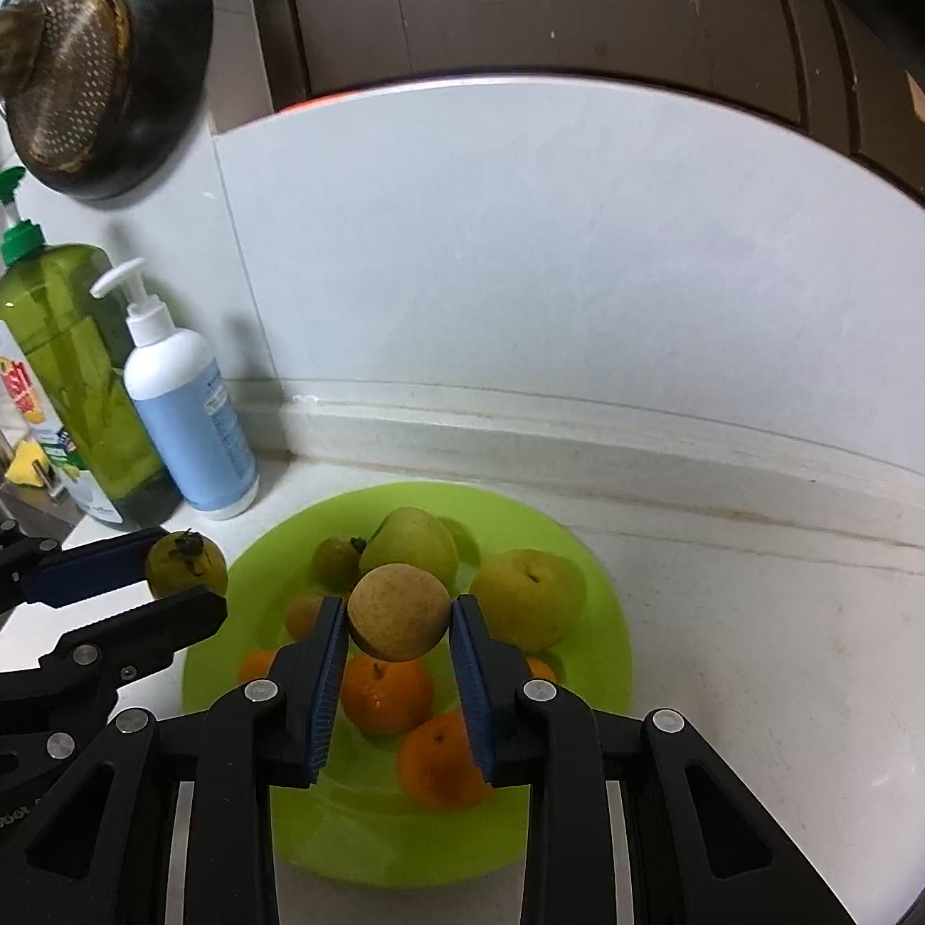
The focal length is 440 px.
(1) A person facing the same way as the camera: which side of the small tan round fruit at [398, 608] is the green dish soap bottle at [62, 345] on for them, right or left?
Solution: left
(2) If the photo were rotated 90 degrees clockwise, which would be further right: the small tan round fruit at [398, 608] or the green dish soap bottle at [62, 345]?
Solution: the green dish soap bottle
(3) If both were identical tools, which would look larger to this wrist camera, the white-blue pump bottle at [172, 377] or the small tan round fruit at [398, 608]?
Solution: the small tan round fruit
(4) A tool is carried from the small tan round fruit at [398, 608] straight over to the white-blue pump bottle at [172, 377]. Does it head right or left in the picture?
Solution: left
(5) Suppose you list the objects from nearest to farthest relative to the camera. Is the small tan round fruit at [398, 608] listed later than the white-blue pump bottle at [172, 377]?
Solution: no
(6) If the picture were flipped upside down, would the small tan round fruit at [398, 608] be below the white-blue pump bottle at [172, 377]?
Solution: no
